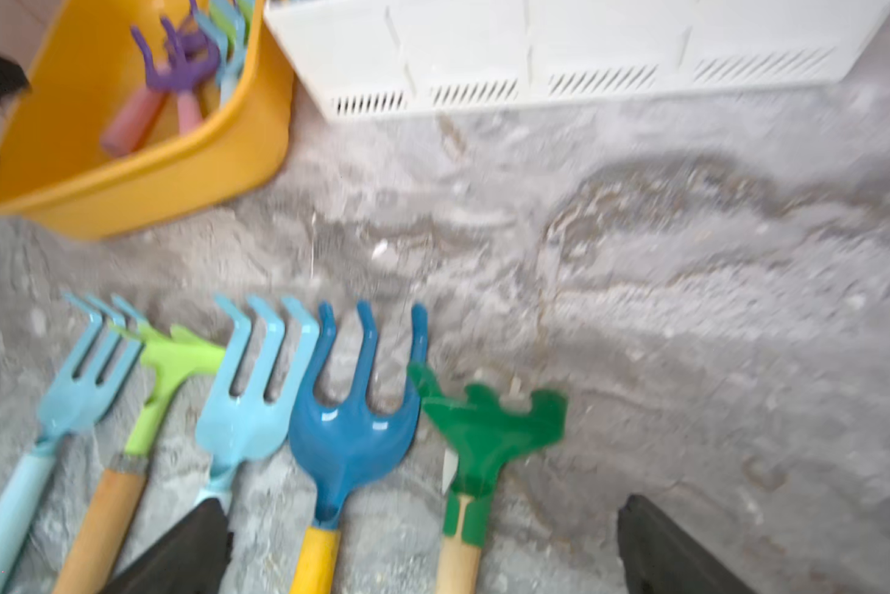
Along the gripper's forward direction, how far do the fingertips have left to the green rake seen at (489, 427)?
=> 9.1cm
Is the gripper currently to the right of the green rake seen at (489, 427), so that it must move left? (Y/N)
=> N
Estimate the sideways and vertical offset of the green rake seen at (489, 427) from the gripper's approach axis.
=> 3.0cm to the right / 6.1cm down
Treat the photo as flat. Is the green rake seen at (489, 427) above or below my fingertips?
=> above
